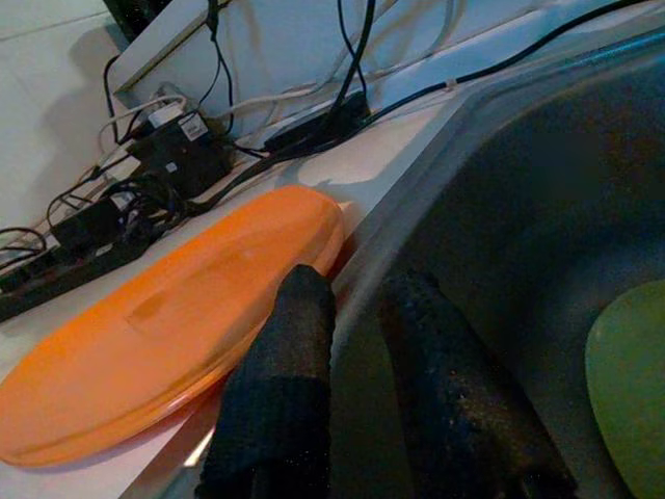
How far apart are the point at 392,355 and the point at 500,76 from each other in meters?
0.367

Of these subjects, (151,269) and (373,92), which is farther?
(373,92)

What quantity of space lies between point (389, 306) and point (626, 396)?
0.809 ft

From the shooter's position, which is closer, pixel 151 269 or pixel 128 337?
pixel 128 337

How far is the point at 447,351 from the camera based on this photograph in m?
0.067

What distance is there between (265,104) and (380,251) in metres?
0.439

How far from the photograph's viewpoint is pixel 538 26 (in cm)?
36.4

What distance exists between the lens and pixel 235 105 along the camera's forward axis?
617 mm

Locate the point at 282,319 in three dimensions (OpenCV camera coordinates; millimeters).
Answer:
(-9, 14, 79)

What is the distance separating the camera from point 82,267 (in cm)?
49.4

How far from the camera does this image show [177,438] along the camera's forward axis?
0.158m

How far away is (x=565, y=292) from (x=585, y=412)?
3.61 inches

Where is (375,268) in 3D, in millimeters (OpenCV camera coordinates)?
(22, 11, 208)

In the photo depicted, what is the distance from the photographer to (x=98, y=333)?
0.288 m

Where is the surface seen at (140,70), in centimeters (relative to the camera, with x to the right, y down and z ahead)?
(-31.8, -29.5, 69.2)

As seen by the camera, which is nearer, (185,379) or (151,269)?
(185,379)

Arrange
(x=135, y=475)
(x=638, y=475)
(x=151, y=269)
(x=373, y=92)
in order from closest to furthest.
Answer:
(x=135, y=475), (x=638, y=475), (x=151, y=269), (x=373, y=92)

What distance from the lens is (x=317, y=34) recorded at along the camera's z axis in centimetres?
47.5

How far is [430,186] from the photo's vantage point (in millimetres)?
258

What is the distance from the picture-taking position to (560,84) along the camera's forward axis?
11.80 inches

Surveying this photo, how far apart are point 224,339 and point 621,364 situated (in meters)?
0.254

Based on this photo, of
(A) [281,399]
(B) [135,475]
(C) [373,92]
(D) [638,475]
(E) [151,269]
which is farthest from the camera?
(C) [373,92]

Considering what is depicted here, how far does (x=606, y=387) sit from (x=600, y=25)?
282mm
